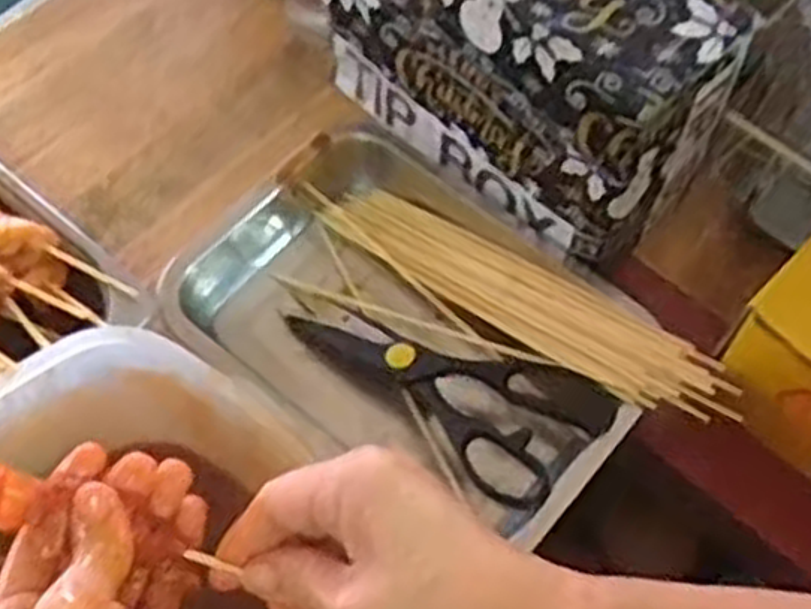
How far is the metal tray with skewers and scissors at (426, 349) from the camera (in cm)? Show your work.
Opposite edges: (240, 214), (606, 463)
Real size parallel to the image plane ≈ 26.1 cm
Size in the image = sqrt((606 - 240)^2 + (463 - 214)^2) = 443 px
Focal length ≈ 1080 px
Depth = focal length * real size / size in the image = 1080 * 26.1 / 443 = 63.6 cm
